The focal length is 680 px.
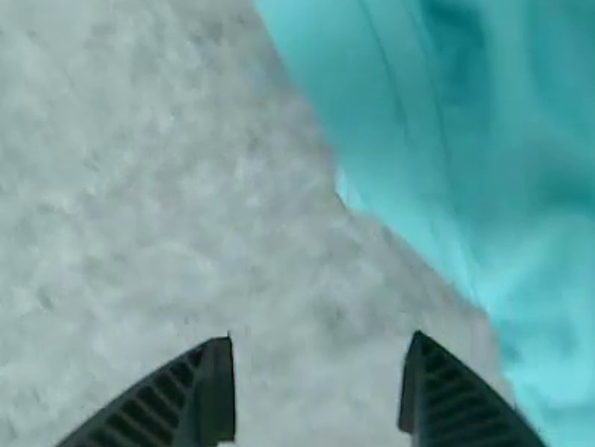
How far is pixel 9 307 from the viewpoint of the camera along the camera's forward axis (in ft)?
0.706

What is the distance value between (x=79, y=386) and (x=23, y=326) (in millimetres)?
27

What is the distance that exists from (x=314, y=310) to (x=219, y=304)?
2.9cm

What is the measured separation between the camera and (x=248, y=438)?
22.4 centimetres

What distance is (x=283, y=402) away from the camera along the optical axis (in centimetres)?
21.9

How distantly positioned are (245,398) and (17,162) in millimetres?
102

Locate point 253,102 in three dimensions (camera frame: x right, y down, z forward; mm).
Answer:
(-12, -34, 191)

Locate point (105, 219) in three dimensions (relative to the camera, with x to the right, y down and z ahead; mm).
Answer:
(-58, -1, 202)

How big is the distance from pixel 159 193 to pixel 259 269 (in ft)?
0.123

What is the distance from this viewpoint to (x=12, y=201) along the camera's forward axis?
0.203 meters

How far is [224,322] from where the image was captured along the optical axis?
210mm

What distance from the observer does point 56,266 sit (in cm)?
20.9

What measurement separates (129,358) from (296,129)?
3.61 inches

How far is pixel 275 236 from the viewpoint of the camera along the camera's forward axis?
20.0 centimetres

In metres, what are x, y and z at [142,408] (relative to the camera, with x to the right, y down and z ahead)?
(-0.025, 0.030, 0.107)

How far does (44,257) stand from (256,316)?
6.9 cm

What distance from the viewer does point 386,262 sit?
0.662 ft

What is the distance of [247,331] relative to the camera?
0.210m
